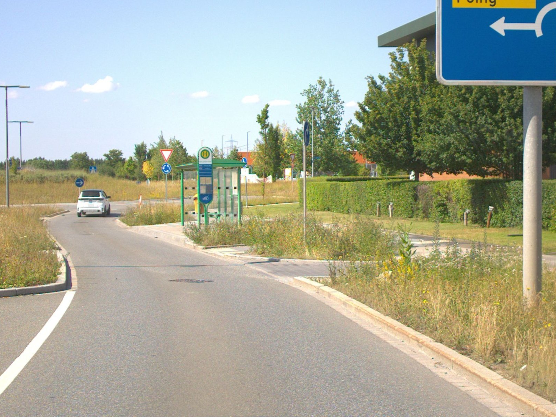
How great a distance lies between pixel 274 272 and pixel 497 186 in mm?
14965

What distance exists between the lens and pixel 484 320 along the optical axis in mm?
10689

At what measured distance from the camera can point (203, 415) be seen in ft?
26.7

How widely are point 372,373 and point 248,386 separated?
4.18 feet

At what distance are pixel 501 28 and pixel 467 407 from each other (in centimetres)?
654

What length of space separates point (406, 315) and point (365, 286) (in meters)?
3.86

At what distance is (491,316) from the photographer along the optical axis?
1056 cm

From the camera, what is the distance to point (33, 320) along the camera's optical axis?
1387cm

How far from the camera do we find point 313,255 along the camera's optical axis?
2647 centimetres

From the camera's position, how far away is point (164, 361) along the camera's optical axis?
1082cm

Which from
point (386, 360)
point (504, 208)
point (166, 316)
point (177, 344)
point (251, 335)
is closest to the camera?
point (386, 360)

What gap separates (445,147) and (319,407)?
90.5 feet

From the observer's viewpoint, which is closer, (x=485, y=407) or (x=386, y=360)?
(x=485, y=407)

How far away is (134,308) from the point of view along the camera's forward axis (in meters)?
15.5

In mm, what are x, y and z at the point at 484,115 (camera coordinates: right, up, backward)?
(5941, 2645, -34197)

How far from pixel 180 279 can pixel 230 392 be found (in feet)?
37.4

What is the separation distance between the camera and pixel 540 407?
26.4 ft

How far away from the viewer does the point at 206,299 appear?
16.7m

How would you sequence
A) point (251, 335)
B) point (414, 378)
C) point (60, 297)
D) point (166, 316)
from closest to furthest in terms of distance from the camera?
1. point (414, 378)
2. point (251, 335)
3. point (166, 316)
4. point (60, 297)

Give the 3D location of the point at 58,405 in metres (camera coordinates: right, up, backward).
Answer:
(-1.58, -1.41, -8.58)

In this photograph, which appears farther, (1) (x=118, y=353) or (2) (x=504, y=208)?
(2) (x=504, y=208)

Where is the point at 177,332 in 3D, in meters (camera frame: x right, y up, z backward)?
(-1.09, -1.33, -12.87)

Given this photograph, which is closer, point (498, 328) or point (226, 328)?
point (498, 328)
